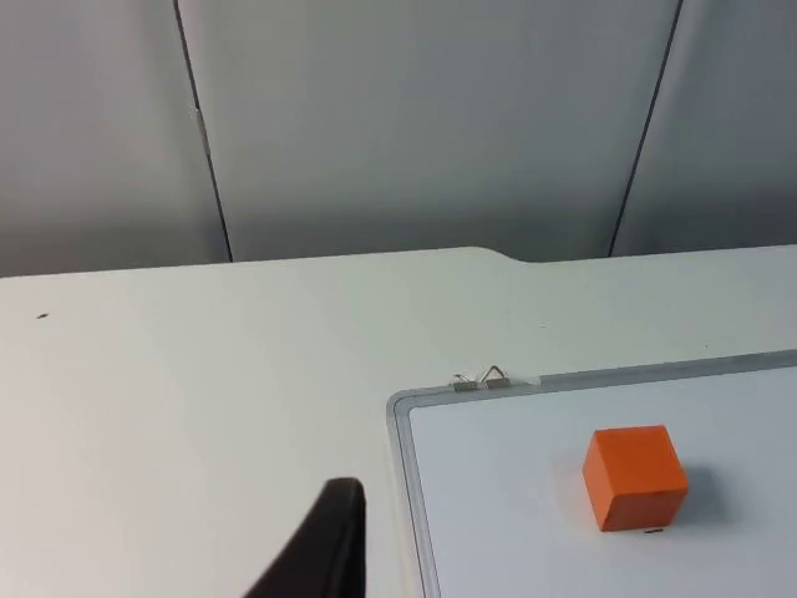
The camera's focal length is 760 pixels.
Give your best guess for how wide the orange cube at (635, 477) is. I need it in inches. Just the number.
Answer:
3
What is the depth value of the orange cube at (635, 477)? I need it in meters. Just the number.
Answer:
0.49
